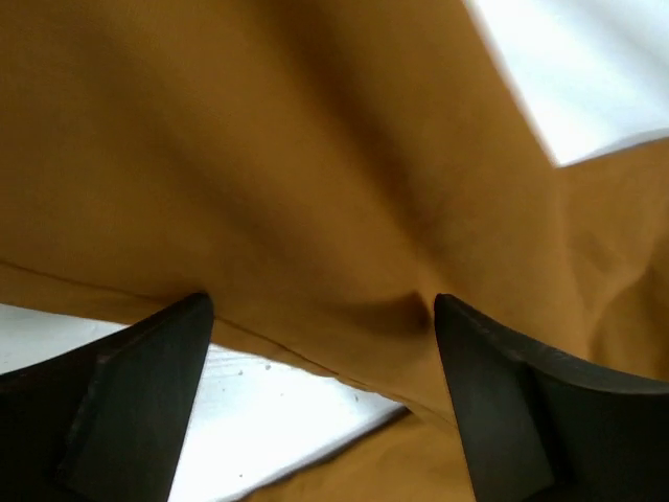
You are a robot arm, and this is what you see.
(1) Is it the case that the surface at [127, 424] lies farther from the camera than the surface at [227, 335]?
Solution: No
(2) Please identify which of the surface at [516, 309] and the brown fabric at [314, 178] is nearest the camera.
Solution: The brown fabric at [314, 178]
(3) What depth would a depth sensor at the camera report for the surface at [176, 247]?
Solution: 14.1cm
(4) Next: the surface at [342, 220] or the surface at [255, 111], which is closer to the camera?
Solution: The surface at [255, 111]
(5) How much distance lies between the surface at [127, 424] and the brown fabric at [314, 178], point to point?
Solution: 9.7cm
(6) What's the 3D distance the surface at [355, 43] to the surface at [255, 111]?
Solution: 4.1cm
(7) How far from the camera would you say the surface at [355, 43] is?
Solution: 13.8cm
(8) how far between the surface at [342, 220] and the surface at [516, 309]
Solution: 10.2cm
